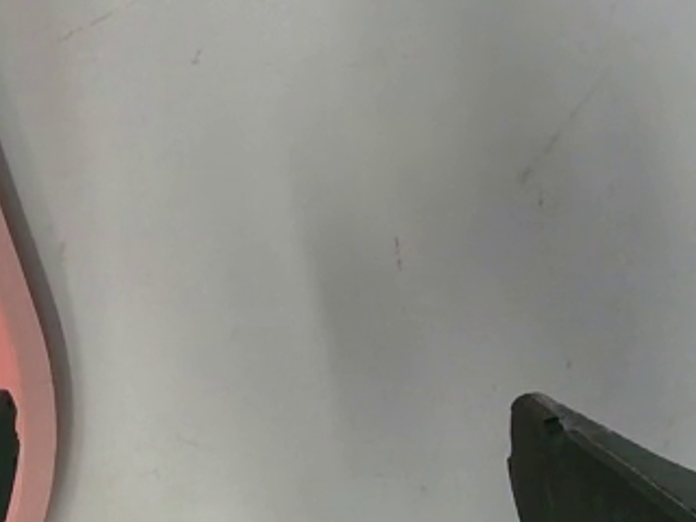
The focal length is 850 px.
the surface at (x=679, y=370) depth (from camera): 0.208 m
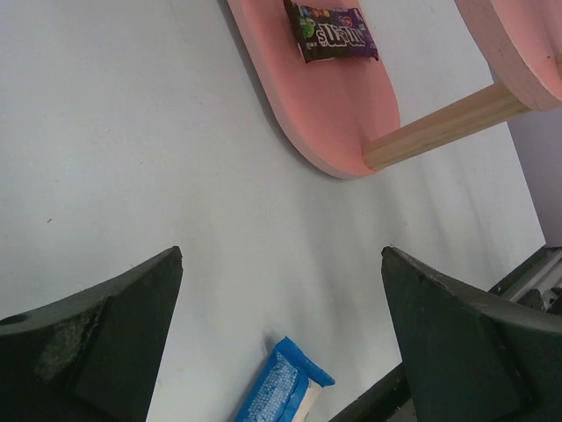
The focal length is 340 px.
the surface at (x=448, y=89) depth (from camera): 0.558 m
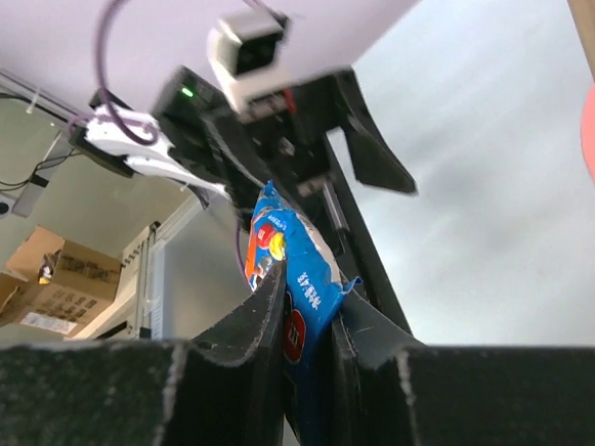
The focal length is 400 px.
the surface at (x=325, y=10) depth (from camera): 0.718 m
